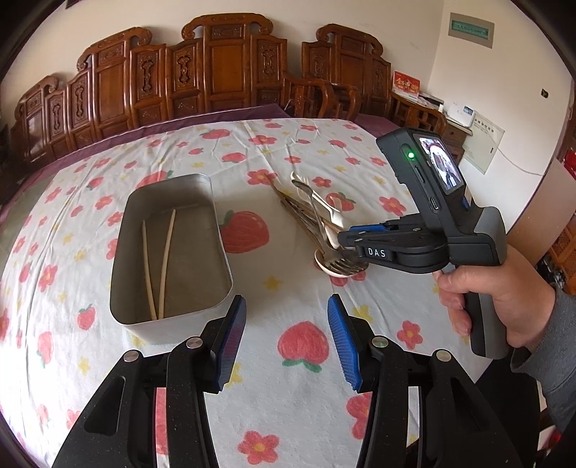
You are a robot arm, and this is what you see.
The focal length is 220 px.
Input: When you look at this picture and think about how far things are from the camera, which would you say is nearer, the point at 413,122 or the point at 332,290?
Output: Of the point at 413,122 and the point at 332,290, nearest the camera position is the point at 332,290.
Input: For the point at 432,330 and the point at 275,180, which is farther from the camera?
Output: Looking at the point at 432,330 and the point at 275,180, the one further back is the point at 275,180.
Input: Find the distance between the point at 130,124 and the camera. In centimeters, please.
Output: Along the camera's viewing axis, the point at 130,124 is 89 cm out.
Input: How much larger is the depth of the point at 171,127 than that of the point at 270,124? In centimeters, please.
Output: Along the depth axis, the point at 171,127 lies beyond the point at 270,124 by 27 cm.
Input: distance the point at 275,180 and the point at 332,290
In centimeters, please.
Output: The actual distance between the point at 275,180 and the point at 332,290 is close to 23 cm.
Input: Taking depth into account, what's the distance between the point at 413,122 and the point at 432,330? In centimeters, please.
Output: In the real scene, the point at 413,122 and the point at 432,330 are separated by 143 cm, point to point.
Input: Using depth, how far is the point at 270,124 from the point at 130,124? In centimeters, please.
Output: The real-world distance between the point at 270,124 and the point at 130,124 is approximately 96 cm.
